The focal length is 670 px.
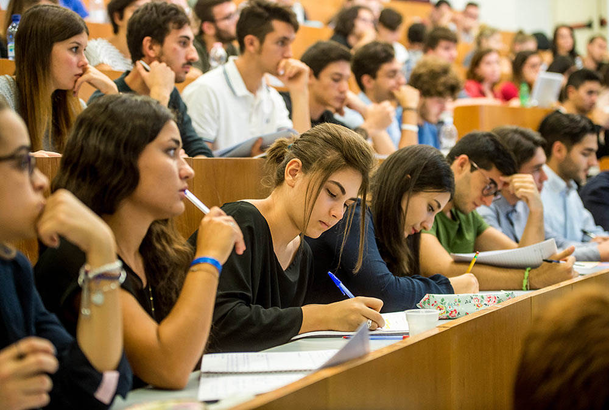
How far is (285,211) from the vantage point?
5.70 ft

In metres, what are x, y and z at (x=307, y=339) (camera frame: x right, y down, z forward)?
(0.01, 0.31, 1.55)

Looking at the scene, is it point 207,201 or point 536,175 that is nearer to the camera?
point 207,201

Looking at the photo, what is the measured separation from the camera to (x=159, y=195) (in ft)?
4.10

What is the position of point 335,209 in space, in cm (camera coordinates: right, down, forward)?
(8, 1, 169)

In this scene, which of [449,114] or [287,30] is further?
[449,114]

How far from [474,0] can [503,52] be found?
1991mm

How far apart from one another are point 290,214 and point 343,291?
0.80 ft

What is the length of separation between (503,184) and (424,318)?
1.51 metres

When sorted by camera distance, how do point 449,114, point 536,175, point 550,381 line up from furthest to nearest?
point 449,114 > point 536,175 > point 550,381

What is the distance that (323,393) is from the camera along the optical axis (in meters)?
1.00

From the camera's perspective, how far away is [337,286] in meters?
2.00

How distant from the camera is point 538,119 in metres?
4.66

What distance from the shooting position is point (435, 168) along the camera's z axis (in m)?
2.16

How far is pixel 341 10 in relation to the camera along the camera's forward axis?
5363mm

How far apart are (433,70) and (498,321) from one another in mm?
2705

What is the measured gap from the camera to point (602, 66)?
6500mm

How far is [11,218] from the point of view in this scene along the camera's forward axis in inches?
38.1

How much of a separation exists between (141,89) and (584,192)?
282 cm

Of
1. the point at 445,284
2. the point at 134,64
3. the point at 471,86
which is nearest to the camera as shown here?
the point at 445,284

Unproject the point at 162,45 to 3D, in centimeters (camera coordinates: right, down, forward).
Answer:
(-58, -65, 271)

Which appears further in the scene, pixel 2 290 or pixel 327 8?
pixel 327 8

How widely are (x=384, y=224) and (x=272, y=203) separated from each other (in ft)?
1.72
